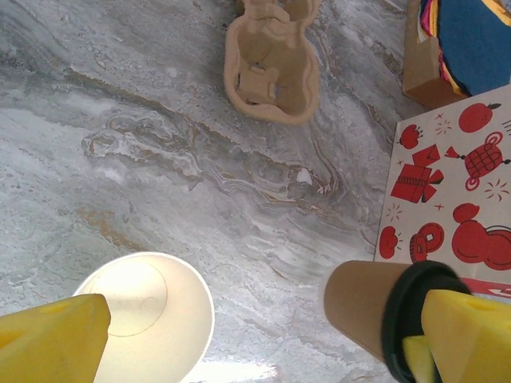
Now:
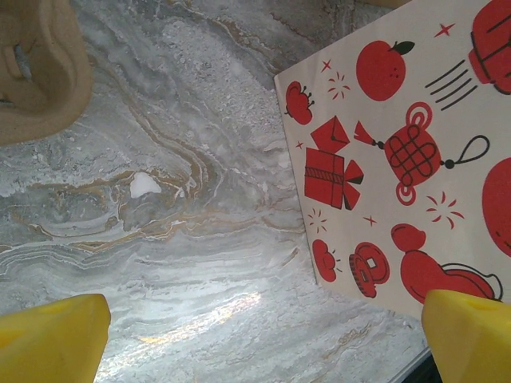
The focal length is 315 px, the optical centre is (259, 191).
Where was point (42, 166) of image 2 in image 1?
[263, 144]
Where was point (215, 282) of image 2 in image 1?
[323, 257]
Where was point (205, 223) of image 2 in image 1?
[328, 215]
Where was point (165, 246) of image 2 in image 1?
[304, 218]
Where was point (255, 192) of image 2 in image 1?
[360, 211]
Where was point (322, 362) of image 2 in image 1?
[374, 365]
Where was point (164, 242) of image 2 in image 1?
[304, 215]
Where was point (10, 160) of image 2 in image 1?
[252, 135]
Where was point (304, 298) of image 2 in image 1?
hidden
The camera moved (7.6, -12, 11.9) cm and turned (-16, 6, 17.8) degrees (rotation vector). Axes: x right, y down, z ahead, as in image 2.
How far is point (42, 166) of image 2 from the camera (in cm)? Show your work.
Same point in image 1: (263, 144)
Lens distortion: small
Corrected for the turn = (263, 144) rotated by (16, -6, -17.8) degrees = (199, 55)
Shift in x = 199 - 42 = 157 px
Pixels from centre = 199 - 259 = -60 px
Depth = (focal length * move right - pixels from centre * move ahead) / shift = (315 * 7.6 - (-60) * 11.9) / 157 = (2394 - (-714)) / 157 = 3108 / 157 = 19.8 cm
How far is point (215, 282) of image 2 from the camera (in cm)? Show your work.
Same point in image 1: (323, 257)
Lens distortion: small
Corrected for the turn = (323, 257) rotated by (16, -6, -17.8) degrees = (292, 152)
Shift in y = 152 - 282 = -130 px
Pixels from centre = 152 - 191 = -39 px
Depth = (focal length * move down - pixels from centre * move ahead) / shift = (315 * (-12) - (-39) * 11.9) / (-130) = (-3780 - (-464.1)) / (-130) = -3315.9 / (-130) = 25.5 cm
